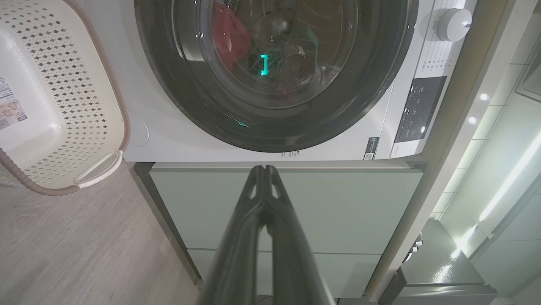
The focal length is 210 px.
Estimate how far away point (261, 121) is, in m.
0.458
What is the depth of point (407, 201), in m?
0.605
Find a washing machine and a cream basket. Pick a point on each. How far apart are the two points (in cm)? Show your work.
Washing machine: at (282, 79), depth ≈ 44.5 cm
Cream basket: at (64, 124), depth ≈ 43.3 cm
Offset across the image ≈ 48.2 cm
Depth offset = 44.5 − 43.3 = 1.2 cm
Straight-line distance = √(offset across the image² + depth offset²) = √(48.2² + 1.2²) = 48.2 cm
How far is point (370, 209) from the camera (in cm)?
62.5
